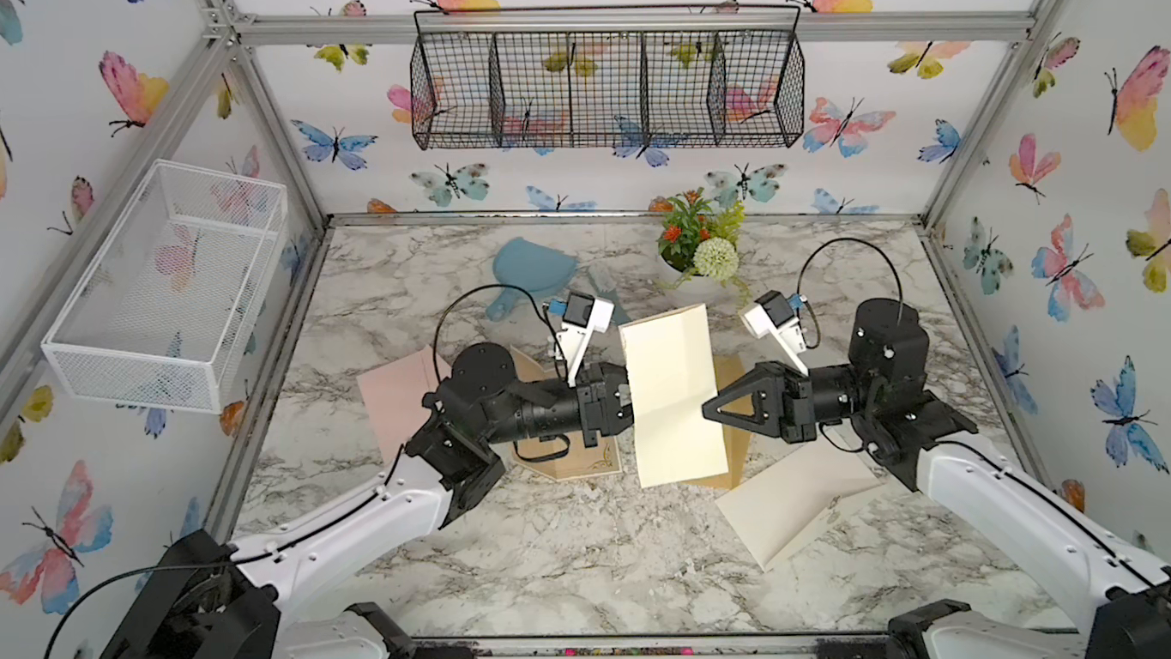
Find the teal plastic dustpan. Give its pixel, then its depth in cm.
(523, 266), 116.6 cm
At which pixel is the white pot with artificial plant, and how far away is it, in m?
(698, 246), 0.980 m
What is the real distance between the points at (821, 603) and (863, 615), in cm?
5.2
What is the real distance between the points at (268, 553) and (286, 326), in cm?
76.3
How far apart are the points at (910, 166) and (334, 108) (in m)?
1.018
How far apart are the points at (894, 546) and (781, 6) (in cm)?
76.7
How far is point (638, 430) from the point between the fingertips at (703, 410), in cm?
7.4
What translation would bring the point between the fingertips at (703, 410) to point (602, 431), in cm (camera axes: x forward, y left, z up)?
-3.1, 10.7, -1.4
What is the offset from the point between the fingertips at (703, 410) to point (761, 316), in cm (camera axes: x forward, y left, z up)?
-2.0, -5.5, 10.0
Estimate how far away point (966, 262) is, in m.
1.180
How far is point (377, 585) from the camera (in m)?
0.829
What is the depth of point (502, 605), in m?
0.813
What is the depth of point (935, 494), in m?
0.579
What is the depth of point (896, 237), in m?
1.218
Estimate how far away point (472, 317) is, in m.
1.097
